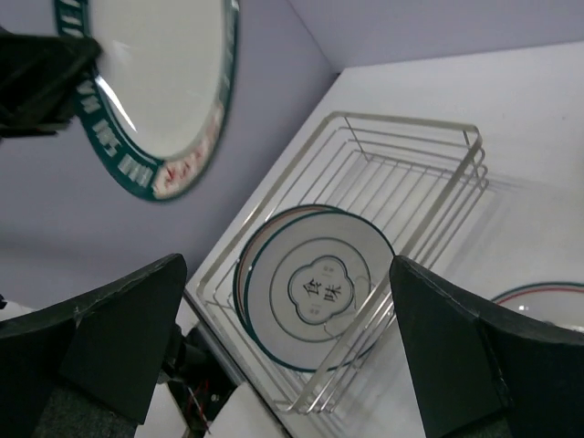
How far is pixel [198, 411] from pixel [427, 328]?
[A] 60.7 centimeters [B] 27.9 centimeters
A

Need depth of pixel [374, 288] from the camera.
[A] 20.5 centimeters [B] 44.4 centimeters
B

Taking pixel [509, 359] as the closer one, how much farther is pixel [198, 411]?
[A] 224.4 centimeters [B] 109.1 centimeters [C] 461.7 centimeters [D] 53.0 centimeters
D

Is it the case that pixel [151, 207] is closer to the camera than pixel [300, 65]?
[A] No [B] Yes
B

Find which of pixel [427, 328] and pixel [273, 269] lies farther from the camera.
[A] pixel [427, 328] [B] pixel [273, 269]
B

